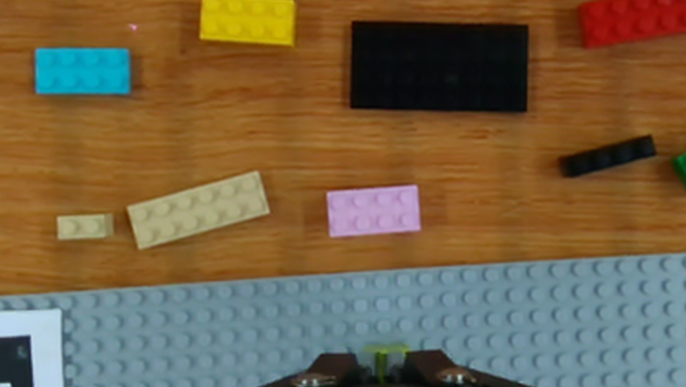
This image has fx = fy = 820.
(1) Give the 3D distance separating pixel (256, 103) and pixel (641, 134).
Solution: Looks like 14.1 centimeters.
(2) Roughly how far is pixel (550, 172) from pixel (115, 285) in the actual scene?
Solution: My estimate is 16.3 centimeters.
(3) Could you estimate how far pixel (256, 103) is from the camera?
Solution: About 30.2 centimeters.
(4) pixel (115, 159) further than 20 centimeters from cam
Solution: Yes.
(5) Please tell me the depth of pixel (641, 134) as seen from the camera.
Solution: Around 29.6 centimeters.
